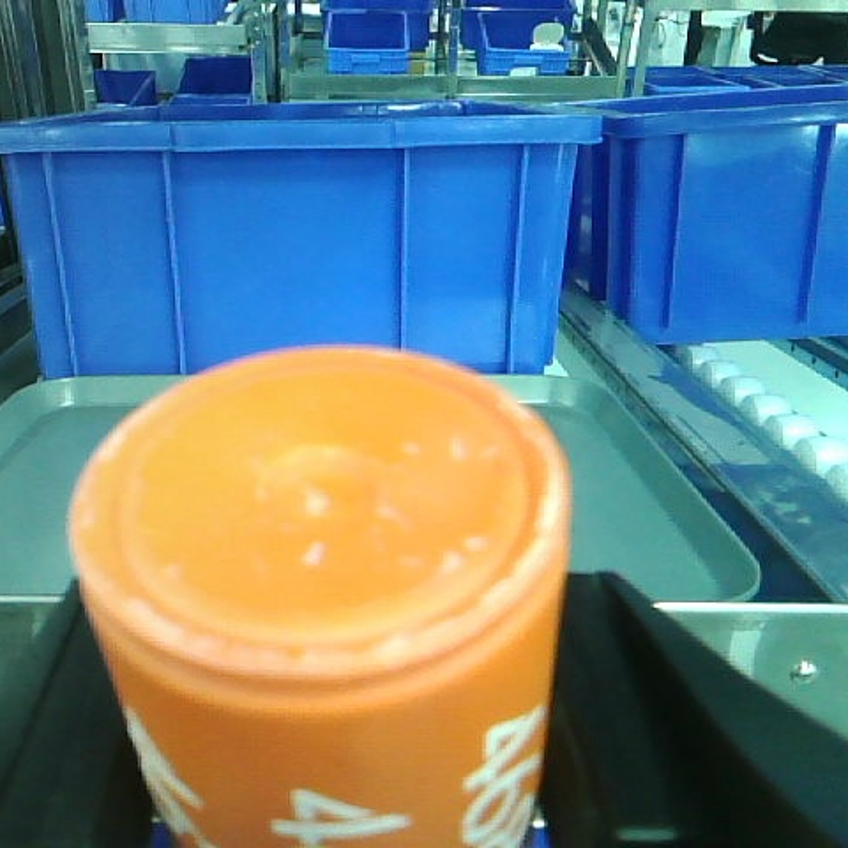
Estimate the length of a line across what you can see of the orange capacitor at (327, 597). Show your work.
Real size ≈ 4.4 cm
Endpoints: (82, 597), (564, 597)
Size in the image = 564 − 82 = 482 px
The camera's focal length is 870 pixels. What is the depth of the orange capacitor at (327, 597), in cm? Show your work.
Depth = focal length × real size / size in the image = 870 × 4.4 / 482 = 7.9 cm
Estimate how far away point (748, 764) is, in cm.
6.9
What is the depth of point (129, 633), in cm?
7.4
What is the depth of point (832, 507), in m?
0.36
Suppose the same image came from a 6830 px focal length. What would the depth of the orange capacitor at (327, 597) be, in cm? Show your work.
Depth = focal length × real size / size in the image = 6830 × 4.4 / 482 = 62.3 cm
